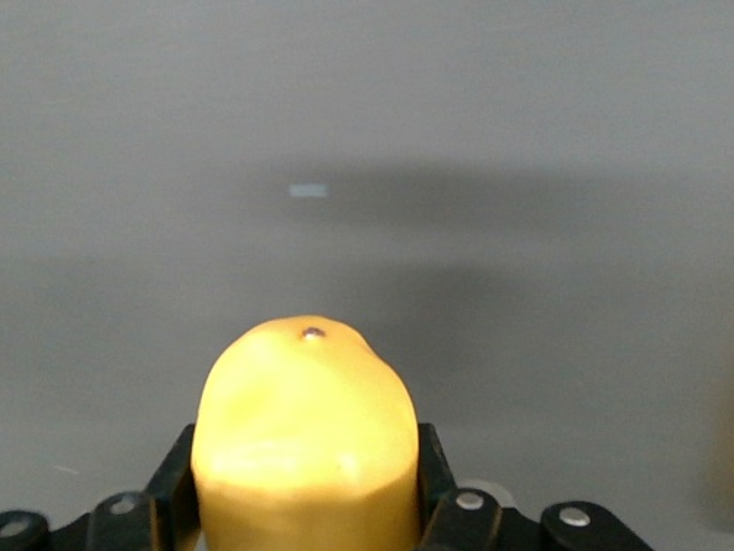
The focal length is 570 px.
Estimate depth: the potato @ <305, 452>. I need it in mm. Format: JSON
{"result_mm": 121}
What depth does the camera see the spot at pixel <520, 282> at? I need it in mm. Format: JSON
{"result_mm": 310}
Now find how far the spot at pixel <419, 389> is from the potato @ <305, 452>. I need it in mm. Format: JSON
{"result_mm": 214}
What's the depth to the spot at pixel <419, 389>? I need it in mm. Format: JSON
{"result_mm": 329}
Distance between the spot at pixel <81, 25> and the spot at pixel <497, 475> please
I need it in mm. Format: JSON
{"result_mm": 333}
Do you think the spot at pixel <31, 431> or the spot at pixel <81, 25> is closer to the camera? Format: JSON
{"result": "spot at pixel <81, 25>"}
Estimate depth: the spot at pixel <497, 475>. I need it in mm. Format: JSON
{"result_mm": 354}
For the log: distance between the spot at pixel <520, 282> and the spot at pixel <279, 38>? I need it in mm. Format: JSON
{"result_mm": 175}
